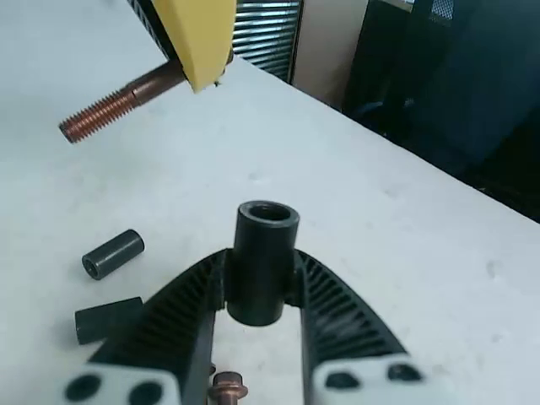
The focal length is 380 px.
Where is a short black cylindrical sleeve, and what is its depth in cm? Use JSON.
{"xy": [268, 225], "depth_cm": 11.6}
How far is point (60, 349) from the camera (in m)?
0.202
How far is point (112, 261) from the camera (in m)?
0.231
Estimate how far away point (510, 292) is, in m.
0.307
